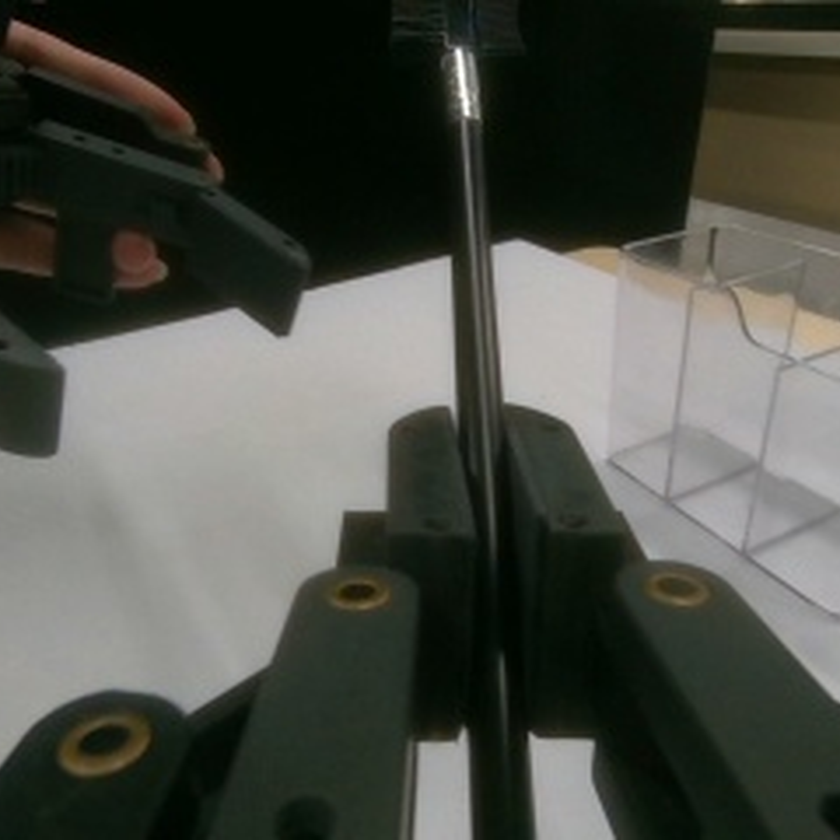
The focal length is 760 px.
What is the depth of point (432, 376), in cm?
43.7
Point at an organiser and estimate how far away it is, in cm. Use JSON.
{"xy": [799, 460], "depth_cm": 25.3}
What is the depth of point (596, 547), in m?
0.07
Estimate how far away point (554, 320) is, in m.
0.50
